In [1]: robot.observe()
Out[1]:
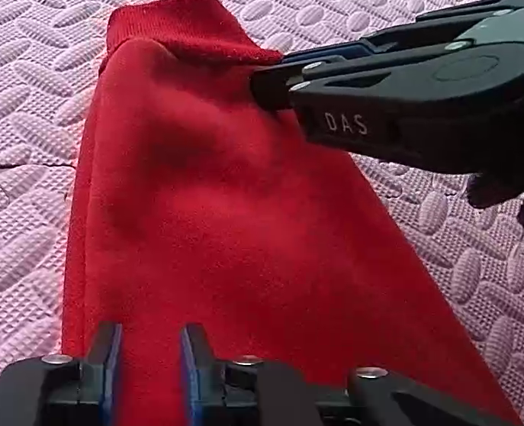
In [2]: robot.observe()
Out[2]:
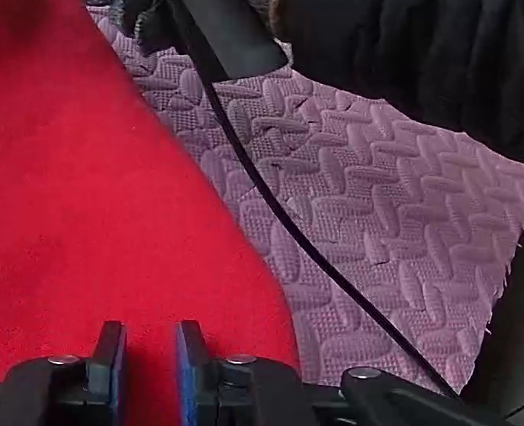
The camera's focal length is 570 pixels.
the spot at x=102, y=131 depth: 226 mm.
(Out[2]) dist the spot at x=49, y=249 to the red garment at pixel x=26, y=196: 26 mm.
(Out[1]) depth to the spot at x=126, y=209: 184 mm.
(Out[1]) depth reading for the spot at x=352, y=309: 185 mm.
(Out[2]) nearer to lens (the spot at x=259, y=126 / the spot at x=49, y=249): The spot at x=49, y=249.
